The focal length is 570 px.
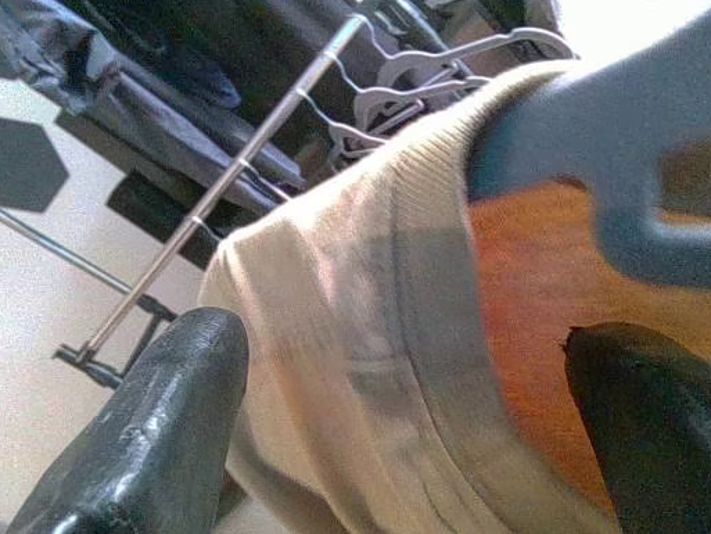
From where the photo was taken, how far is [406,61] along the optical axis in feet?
2.332

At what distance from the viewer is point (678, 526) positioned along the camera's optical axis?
0.224ft

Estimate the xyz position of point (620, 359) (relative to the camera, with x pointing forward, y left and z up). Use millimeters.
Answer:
(83, -40, -14)

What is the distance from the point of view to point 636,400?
0.255ft

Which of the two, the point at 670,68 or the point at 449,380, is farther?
the point at 449,380

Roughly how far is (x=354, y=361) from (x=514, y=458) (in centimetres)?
3.9

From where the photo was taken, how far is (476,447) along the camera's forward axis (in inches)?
4.36

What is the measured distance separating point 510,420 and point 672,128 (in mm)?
61

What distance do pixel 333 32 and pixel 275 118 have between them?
0.466 ft

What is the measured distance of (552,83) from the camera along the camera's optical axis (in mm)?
91

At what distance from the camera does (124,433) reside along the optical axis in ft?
0.207

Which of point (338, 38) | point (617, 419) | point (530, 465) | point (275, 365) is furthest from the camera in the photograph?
point (338, 38)

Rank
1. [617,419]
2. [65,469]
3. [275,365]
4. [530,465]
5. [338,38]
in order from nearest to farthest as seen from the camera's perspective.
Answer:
[65,469], [617,419], [530,465], [275,365], [338,38]

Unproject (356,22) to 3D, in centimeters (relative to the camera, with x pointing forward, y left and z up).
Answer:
(70.1, -0.1, 30.7)

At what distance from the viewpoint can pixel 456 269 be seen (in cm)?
10.3

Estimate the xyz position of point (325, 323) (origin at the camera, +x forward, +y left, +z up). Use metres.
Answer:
(0.132, 0.007, -0.014)

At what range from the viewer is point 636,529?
7.8 centimetres

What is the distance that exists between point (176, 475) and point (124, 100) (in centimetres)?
82.3

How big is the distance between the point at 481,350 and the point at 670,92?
0.176 feet

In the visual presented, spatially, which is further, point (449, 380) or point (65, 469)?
point (449, 380)

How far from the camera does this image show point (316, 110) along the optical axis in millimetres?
756

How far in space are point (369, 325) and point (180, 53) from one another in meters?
0.852
